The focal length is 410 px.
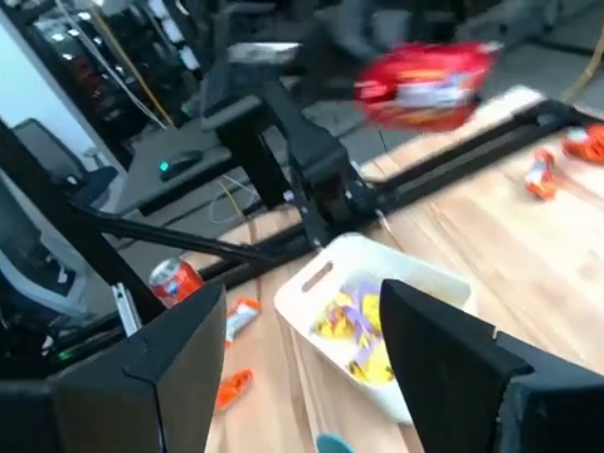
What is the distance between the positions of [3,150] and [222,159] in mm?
578

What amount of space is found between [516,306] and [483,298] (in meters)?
0.033

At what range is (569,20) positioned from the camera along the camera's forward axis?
287.8 centimetres

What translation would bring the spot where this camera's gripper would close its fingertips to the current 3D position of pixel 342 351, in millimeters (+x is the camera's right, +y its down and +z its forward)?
(43, 122, 352)

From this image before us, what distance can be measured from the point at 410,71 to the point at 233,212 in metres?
2.628

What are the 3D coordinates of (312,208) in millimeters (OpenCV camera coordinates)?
(17, -31, 710)

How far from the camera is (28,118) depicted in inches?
114.78

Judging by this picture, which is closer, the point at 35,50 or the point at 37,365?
the point at 37,365

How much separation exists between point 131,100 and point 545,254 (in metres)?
3.549

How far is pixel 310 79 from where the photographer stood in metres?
0.274

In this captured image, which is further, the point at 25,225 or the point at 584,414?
the point at 25,225

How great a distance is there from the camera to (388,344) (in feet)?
0.336

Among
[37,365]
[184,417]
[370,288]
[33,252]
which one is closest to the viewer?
[184,417]

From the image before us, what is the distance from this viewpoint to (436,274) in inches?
17.25

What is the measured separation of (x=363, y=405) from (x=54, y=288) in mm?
1574

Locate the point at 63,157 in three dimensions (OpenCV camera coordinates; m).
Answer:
(-1.802, -0.519, 2.938)

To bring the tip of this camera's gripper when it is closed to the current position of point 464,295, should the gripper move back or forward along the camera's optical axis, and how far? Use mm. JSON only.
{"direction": "forward", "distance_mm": 312}

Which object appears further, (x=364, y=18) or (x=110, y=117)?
(x=110, y=117)

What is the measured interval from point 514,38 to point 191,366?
359.4 cm

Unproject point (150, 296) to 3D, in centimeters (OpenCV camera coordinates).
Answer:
(-25.5, 11.7, 66.8)

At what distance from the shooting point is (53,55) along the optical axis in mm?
3060

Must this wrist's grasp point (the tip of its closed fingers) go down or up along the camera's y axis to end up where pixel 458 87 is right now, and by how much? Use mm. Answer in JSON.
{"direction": "up", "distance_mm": 92}

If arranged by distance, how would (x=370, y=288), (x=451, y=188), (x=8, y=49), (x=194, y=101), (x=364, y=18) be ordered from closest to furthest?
1. (x=364, y=18)
2. (x=370, y=288)
3. (x=451, y=188)
4. (x=194, y=101)
5. (x=8, y=49)

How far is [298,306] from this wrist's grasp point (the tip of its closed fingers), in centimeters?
40.6

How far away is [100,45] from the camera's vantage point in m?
3.136

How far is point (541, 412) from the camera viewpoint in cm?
5.4

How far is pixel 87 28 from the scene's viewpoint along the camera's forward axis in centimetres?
307.8
